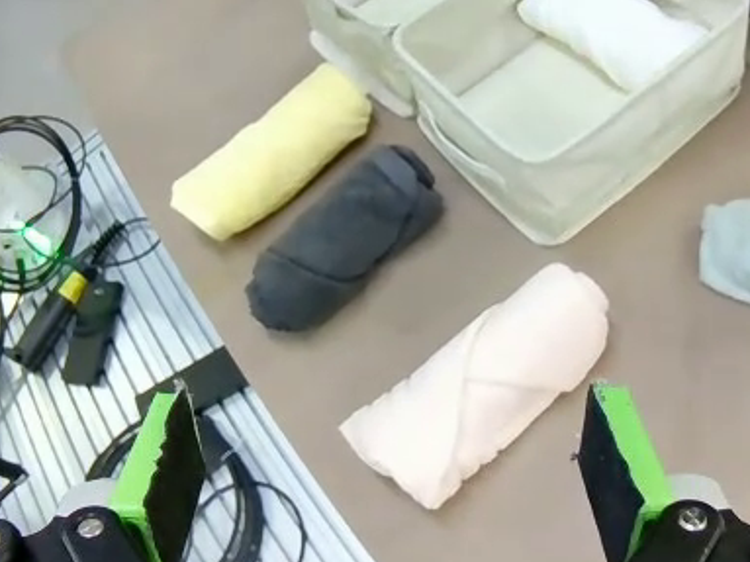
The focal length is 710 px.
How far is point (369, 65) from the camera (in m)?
0.78
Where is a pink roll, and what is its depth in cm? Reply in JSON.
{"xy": [447, 420], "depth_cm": 50.6}
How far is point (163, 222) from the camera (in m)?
0.79
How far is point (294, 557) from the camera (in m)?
0.69
